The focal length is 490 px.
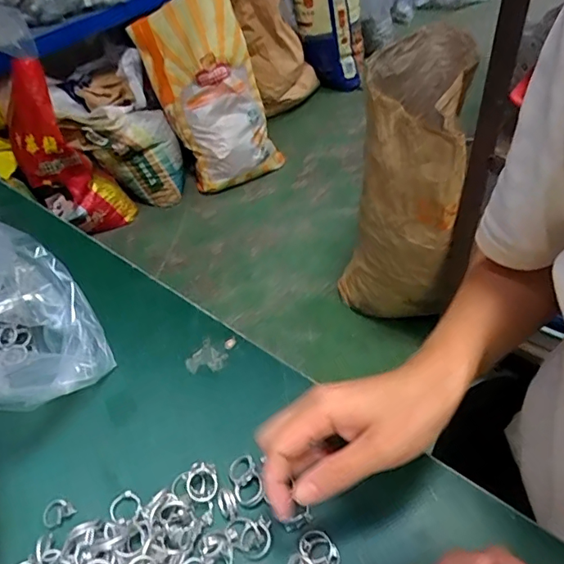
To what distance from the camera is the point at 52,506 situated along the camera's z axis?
1.121 feet

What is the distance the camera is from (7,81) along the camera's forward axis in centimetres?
155.4

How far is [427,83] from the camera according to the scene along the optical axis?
1121 millimetres

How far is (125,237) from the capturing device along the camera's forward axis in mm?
1793

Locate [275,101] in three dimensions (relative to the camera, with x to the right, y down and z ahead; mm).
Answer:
(-28, -776, 2122)

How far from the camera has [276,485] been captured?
0.914ft

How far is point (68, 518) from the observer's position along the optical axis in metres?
0.335

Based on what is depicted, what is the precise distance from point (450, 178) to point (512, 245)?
0.565 meters

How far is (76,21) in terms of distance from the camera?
5.146ft

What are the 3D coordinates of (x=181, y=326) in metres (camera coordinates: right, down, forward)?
(-0.092, 0.040, 0.448)

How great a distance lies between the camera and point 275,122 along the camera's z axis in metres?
2.121

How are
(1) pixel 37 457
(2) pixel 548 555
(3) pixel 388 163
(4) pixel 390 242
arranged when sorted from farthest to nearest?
(4) pixel 390 242 > (3) pixel 388 163 > (1) pixel 37 457 > (2) pixel 548 555

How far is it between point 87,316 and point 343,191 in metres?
1.470

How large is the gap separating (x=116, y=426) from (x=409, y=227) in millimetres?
749

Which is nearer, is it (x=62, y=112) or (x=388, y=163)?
(x=388, y=163)

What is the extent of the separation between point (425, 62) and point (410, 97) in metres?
0.079

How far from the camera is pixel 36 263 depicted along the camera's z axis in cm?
42.2

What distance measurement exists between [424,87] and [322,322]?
642mm

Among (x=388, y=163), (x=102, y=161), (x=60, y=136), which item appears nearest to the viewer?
(x=388, y=163)

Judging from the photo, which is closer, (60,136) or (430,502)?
(430,502)

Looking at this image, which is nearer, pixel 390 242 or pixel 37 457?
pixel 37 457

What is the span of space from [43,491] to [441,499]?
27.5 cm

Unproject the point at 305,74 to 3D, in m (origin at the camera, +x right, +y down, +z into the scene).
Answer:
(0.105, -0.922, 2.184)
